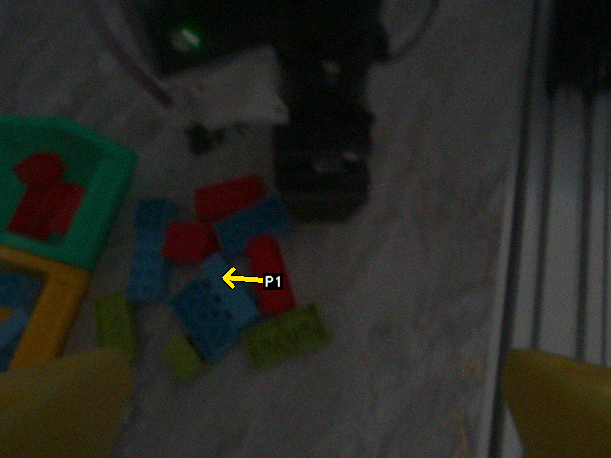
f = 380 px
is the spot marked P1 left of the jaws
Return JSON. {"answer": true}
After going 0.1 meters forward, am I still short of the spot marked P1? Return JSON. {"answer": true}
